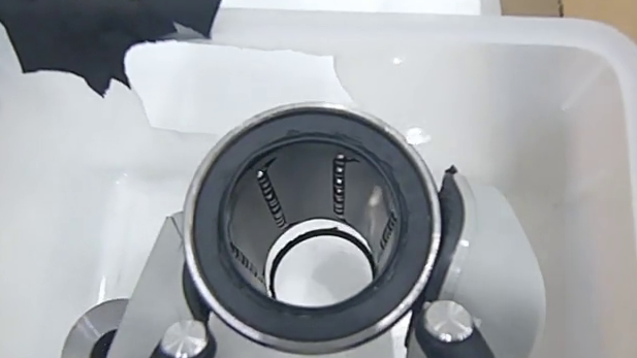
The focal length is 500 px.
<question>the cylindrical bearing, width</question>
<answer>0.053 metres</answer>
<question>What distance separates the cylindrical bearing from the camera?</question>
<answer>0.098 metres</answer>
